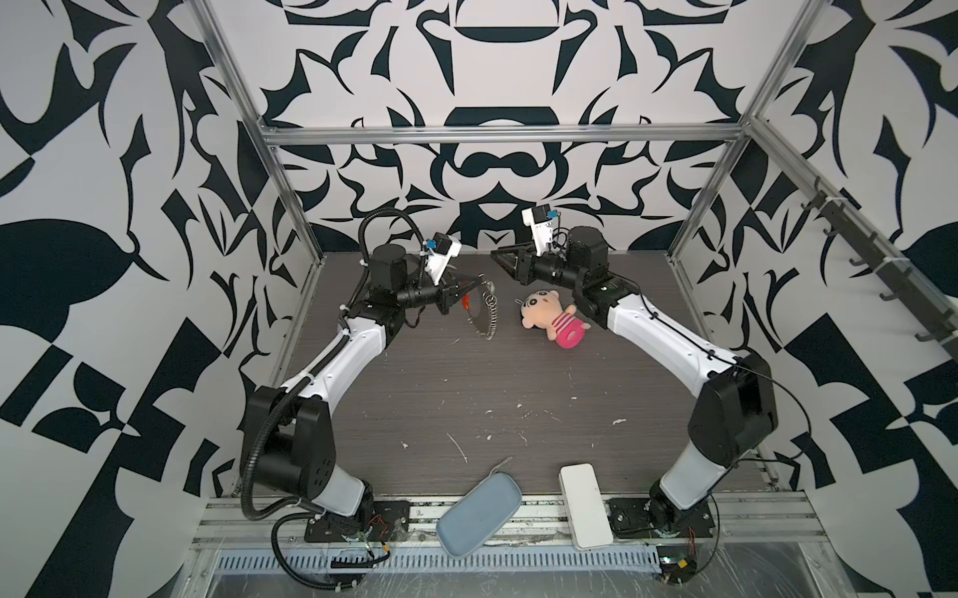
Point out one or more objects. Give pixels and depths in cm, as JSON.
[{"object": "pink plush doll", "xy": [542, 309], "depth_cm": 100.4}]
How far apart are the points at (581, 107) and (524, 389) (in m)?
0.712
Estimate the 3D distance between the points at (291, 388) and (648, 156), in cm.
102.2
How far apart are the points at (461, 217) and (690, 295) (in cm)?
76.9
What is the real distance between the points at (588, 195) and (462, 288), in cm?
58.0
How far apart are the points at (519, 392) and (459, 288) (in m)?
0.335
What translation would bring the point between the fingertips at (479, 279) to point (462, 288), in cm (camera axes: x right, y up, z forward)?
-3.6, -1.9, -0.9
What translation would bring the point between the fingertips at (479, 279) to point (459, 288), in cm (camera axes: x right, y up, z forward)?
-4.2, -1.8, -0.5
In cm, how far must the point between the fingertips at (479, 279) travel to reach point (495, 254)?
6.1
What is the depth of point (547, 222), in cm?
70.0
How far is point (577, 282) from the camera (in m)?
0.655
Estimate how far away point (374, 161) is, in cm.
104.0
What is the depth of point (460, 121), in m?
0.960
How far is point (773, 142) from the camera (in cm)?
84.2
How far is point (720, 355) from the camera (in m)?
0.496
